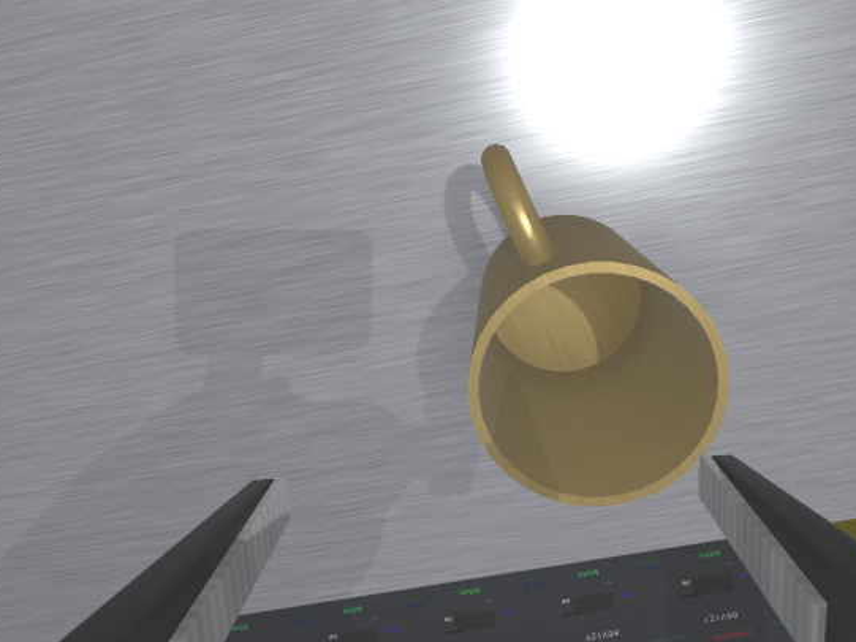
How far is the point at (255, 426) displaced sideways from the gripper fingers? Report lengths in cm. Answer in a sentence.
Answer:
The lateral move that lines the hand up with the point at (255, 426) is 10.6 cm left.
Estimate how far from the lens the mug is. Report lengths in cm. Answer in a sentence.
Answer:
The camera sees the mug at a depth of 27.3 cm.
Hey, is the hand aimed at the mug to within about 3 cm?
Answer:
No.
